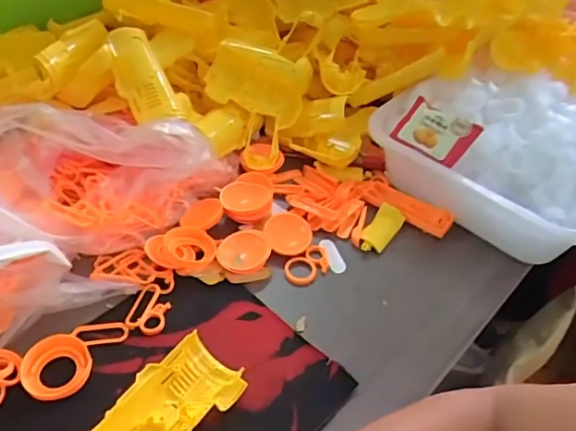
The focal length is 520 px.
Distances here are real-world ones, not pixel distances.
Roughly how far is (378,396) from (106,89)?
0.490m

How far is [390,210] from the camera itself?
0.633 meters

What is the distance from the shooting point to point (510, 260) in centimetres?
61.4

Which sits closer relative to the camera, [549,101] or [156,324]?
[156,324]

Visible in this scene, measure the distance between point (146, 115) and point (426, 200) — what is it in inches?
13.86

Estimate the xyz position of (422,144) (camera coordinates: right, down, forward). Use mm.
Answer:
(157, -83, 607)

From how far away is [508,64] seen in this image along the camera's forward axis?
2.275 ft

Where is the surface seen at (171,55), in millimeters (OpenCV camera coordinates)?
(-158, -216, 698)

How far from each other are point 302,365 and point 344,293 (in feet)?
0.342

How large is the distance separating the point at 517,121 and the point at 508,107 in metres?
0.023

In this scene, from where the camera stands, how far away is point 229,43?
2.351 ft

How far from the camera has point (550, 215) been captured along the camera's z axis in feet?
1.848

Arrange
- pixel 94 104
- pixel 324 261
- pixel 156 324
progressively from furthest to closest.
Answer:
pixel 94 104, pixel 324 261, pixel 156 324

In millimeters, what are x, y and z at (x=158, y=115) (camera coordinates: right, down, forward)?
(-151, -117, 602)

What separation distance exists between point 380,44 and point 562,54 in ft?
0.810

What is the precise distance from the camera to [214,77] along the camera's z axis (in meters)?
0.667

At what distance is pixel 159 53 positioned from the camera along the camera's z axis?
2.268ft

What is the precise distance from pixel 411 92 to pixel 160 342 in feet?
1.458

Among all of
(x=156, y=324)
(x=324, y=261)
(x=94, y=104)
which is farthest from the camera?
(x=94, y=104)

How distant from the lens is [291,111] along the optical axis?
709 millimetres

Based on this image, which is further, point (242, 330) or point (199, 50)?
point (199, 50)

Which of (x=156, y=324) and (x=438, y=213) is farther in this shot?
(x=438, y=213)

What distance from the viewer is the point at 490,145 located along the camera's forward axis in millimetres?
606
